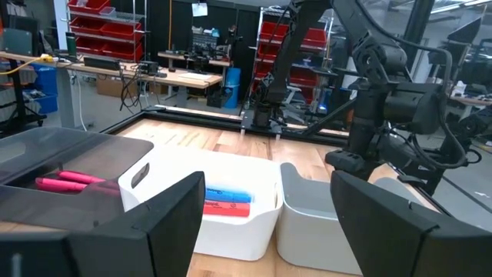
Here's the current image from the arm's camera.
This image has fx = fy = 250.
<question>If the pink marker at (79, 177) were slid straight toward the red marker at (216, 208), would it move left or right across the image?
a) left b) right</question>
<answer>b)</answer>
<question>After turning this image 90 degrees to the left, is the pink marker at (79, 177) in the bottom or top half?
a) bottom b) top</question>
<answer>a)</answer>
